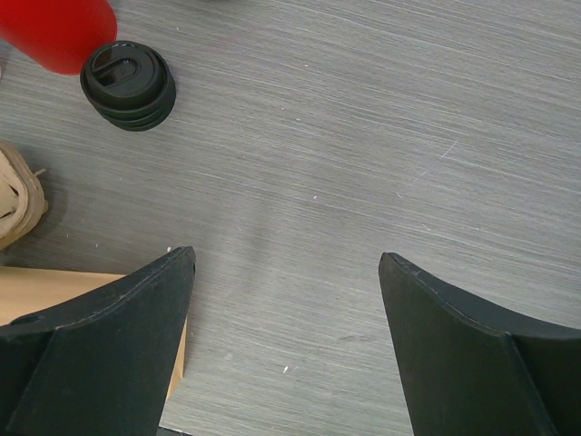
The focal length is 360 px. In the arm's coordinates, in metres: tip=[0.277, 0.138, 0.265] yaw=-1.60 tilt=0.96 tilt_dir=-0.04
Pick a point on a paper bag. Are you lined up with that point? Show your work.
Paper bag: at (29, 290)
Spot straight below the gripper: (287, 253)
Offset right in the picture ≈ -0.221 m
Offset up in the picture ≈ -0.032 m
Picture right, in the arm's axes = (cos(yaw), sin(yaw)) = (cos(-1.60), sin(-1.60)) = (-0.029, -1.000)
Picture up, in the arm's axes = (-sin(yaw), cos(yaw)) = (1.000, -0.029)
Move = offset right · picture right + offset up · picture up = -0.221 · (-0.029, -1.000) + (-0.032) · (1.000, -0.029) = (-0.026, 0.222) m
Target = tip + move = (0.277, 0.138) + (-0.026, 0.222) = (0.251, 0.360) m
Length of the move = √((-0.026)² + 0.222²) = 0.224 m
Lined up (within 0.02 m)? 0.224 ≥ 0.02, so no
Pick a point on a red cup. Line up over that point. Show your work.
Red cup: at (59, 32)
Spot straight below the gripper: (287, 253)
Offset right in the picture ≈ -0.220 m
Offset up in the picture ≈ 0.211 m
Picture right, in the arm's axes = (cos(yaw), sin(yaw)) = (cos(-1.60), sin(-1.60)) = (-0.029, -1.000)
Picture up, in the arm's axes = (-sin(yaw), cos(yaw)) = (1.000, -0.029)
Move = offset right · picture right + offset up · picture up = -0.220 · (-0.029, -1.000) + 0.211 · (1.000, -0.029) = (0.217, 0.214) m
Target = tip + move = (0.277, 0.138) + (0.217, 0.214) = (0.494, 0.352) m
Length of the move = √(0.217² + 0.214²) = 0.305 m
Lined up before moving (within 0.02 m)? 0.305 ≥ 0.02, so no
